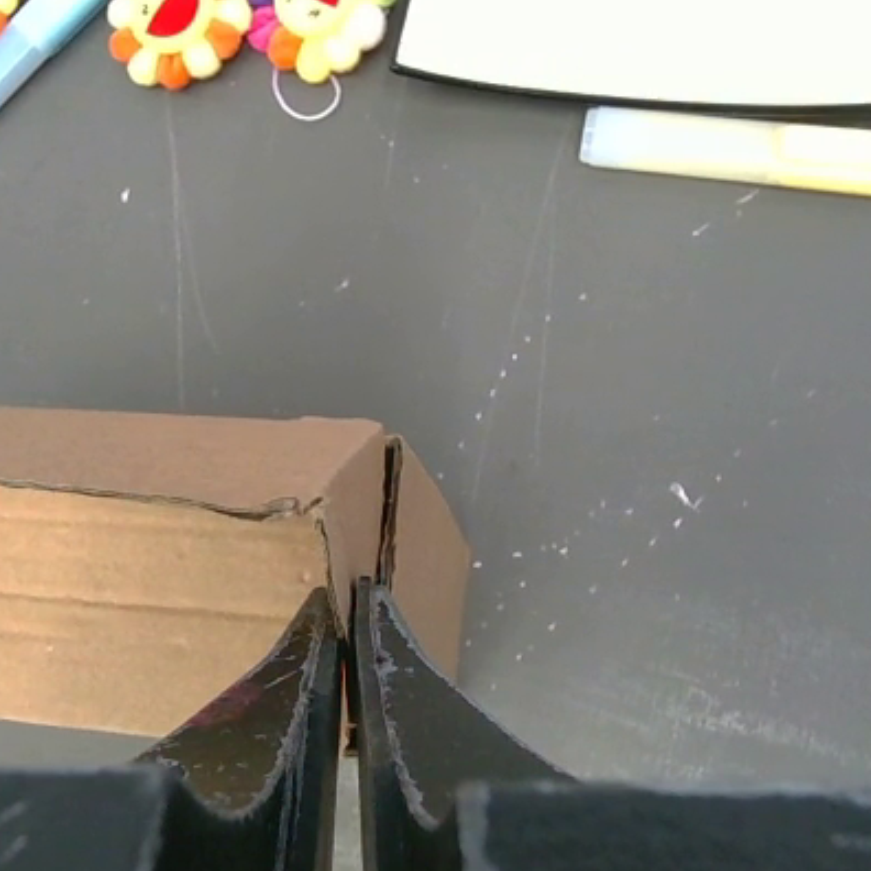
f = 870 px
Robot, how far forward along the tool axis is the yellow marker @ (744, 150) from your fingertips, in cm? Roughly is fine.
23 cm more.
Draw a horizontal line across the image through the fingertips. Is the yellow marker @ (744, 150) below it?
No.
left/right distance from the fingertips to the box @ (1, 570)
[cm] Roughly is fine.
7 cm to the left to line up with the box @ (1, 570).
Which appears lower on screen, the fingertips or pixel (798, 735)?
In the photo, pixel (798, 735) appears lower than the fingertips.
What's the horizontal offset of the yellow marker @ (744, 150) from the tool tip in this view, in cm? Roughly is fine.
15 cm to the right or so.
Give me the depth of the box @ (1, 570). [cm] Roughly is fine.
Its depth is about 17 cm.
